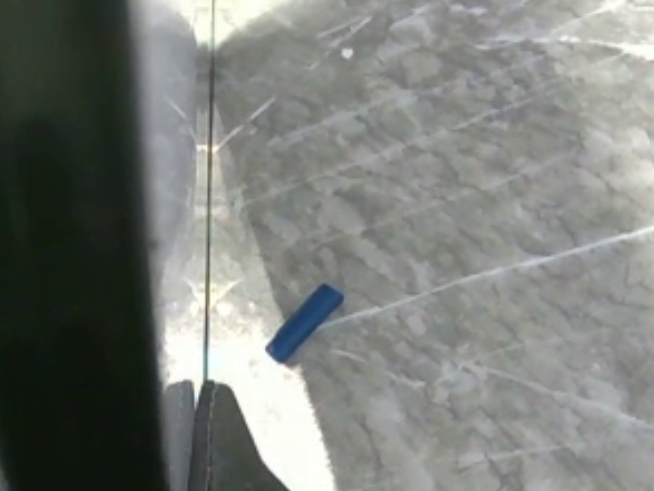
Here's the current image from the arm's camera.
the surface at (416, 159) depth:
41 centimetres
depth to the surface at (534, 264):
36 centimetres
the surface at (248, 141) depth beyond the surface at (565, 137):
8 centimetres
